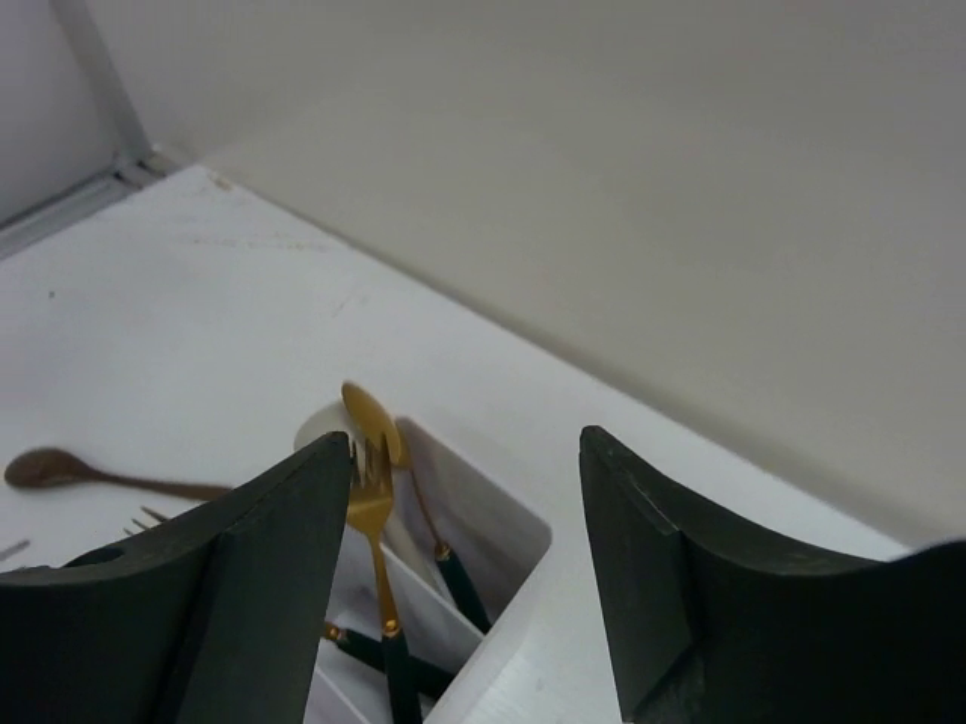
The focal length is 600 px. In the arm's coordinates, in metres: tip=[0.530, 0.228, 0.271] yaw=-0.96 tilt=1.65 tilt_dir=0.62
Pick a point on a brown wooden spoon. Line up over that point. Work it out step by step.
Brown wooden spoon: at (41, 468)
Spot straight below the gripper: (460, 636)
Error right in the image ≈ -0.282 m
Error up in the image ≈ 0.136 m
Image right, in the arm's axes = (cos(yaw), sin(yaw)) = (cos(-0.96), sin(-0.96)) = (0.574, -0.819)
Image up, in the arm's axes = (-sin(yaw), cos(yaw)) = (0.819, 0.574)
Move = error right * image right + error up * image up = -0.282 * (0.574, -0.819) + 0.136 * (0.819, 0.574) = (-0.050, 0.309) m
New position = tip + move = (0.530, 0.228) + (-0.050, 0.309) = (0.480, 0.537) m
Distance to move = sqrt((-0.050)^2 + 0.309^2) = 0.313 m
Lined up before moving (within 0.02 m)? 0.313 >= 0.02, so no
